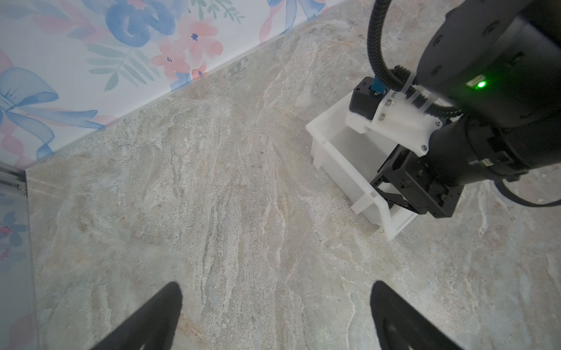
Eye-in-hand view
The white bin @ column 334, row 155 — depth?

0.256 meters.

How far do the fingertips need to slide left or right to match up with the white bin?

Right: 0.074 meters.

